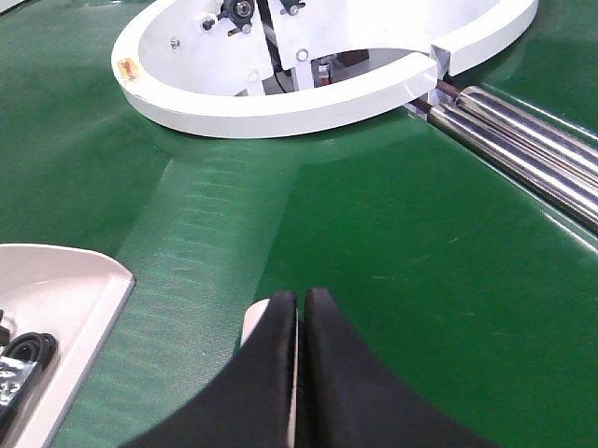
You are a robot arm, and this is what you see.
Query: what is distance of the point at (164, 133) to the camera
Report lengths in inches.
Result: Looks like 23.1in.
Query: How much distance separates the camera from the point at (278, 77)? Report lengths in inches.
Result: 41.3in from the camera.
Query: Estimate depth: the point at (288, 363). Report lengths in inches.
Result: Roughly 3.3in.
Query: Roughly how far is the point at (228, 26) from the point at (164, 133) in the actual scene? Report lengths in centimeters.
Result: Roughly 41.4cm in a straight line.
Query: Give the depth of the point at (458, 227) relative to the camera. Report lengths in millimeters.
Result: The point at (458, 227) sits about 395mm away.
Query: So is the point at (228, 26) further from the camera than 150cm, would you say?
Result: No
